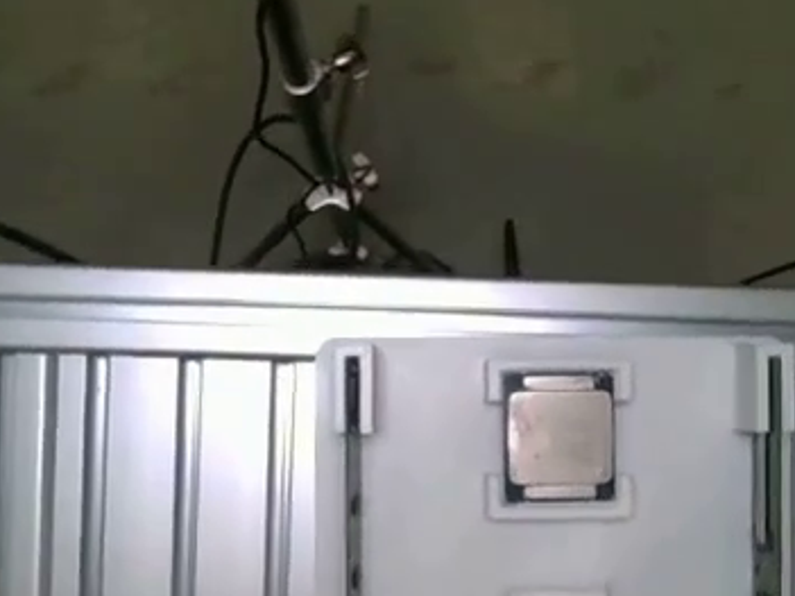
Quick check: width of the silver processor chip at (560, 413)? -> That'd be about 4.2 centimeters.
what depth is the silver processor chip at (560, 413) at -> I'd say 35.6 centimeters.
